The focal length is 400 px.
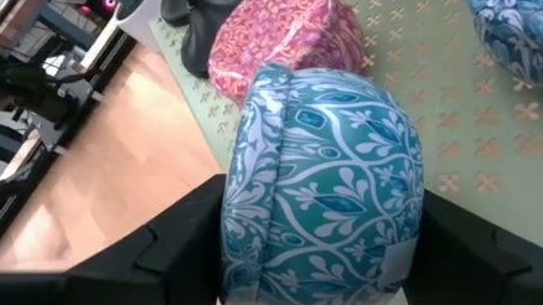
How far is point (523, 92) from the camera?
0.122m

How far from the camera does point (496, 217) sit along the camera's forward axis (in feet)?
0.369

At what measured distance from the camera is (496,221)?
11.2cm

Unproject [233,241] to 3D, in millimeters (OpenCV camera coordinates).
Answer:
(-7, 17, 77)

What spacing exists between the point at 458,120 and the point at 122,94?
585 mm

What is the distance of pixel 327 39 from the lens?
0.138 meters

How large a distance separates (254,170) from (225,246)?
0.052 ft

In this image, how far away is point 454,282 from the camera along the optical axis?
0.240 feet

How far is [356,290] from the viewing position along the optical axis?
8.0 centimetres

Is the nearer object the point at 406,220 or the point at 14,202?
the point at 406,220

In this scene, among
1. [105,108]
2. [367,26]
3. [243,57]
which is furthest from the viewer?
[105,108]

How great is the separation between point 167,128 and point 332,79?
439 millimetres

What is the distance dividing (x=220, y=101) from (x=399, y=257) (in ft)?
0.513

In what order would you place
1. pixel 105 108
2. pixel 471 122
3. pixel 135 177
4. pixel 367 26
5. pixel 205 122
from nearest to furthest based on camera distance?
pixel 471 122 → pixel 367 26 → pixel 205 122 → pixel 135 177 → pixel 105 108

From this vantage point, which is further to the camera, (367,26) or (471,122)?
(367,26)

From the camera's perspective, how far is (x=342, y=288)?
79 mm

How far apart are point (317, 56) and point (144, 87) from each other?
1.655 feet

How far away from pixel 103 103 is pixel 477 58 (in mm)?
629

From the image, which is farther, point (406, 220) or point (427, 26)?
point (427, 26)

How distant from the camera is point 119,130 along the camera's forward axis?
58.2 centimetres

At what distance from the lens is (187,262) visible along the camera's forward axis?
0.231 ft

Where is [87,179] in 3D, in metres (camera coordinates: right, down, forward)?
(-0.262, 0.037, 0.578)

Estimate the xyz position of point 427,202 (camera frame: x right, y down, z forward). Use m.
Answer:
(0.033, 0.011, 0.087)
